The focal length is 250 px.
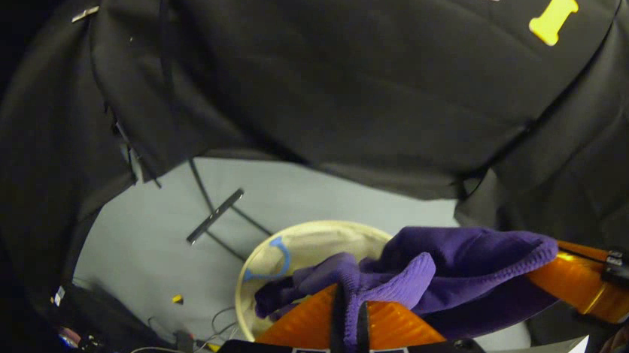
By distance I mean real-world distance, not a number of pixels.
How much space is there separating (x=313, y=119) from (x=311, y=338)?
629 millimetres

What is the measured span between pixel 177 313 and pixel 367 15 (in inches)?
36.83

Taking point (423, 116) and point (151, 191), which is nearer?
point (423, 116)

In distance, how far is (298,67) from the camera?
543 mm

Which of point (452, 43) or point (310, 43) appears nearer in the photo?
point (452, 43)

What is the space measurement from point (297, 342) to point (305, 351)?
0.013 m

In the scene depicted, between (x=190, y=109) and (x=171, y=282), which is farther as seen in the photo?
(x=190, y=109)

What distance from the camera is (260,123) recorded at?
2.371 feet

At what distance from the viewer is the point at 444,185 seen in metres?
0.707

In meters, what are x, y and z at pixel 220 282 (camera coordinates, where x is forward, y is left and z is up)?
(0.574, 0.270, -0.326)

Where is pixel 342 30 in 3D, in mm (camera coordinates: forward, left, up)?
(432, -48, 362)

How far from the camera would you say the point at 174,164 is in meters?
0.775

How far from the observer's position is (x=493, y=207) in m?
0.675

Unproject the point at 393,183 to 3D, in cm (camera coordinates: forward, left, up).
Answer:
(73.5, -25.2, -2.6)

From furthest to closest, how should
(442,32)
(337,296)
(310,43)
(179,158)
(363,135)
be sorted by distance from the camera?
(179,158), (363,135), (310,43), (442,32), (337,296)

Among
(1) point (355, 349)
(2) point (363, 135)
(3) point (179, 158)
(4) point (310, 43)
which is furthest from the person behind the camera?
(3) point (179, 158)

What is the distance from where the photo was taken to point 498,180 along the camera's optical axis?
1.964 feet

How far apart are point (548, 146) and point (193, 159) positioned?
113.6 centimetres

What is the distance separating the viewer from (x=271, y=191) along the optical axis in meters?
0.795

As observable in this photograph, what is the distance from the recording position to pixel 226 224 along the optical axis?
697mm

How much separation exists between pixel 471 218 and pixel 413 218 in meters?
0.232

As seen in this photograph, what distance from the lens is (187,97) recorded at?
65.6 cm

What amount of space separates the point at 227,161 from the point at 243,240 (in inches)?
12.98
